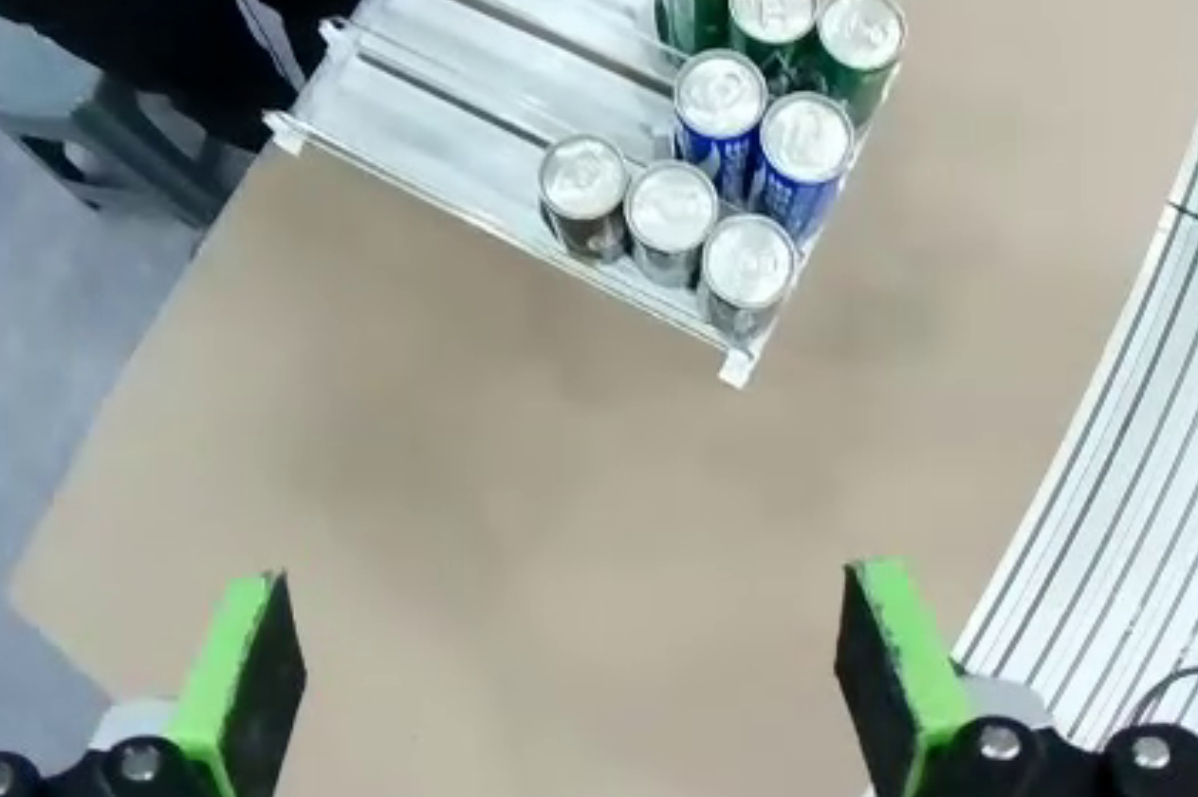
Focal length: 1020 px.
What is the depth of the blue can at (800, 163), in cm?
55.3
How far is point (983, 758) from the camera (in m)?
0.093
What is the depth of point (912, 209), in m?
0.675
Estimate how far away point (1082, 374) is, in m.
0.638
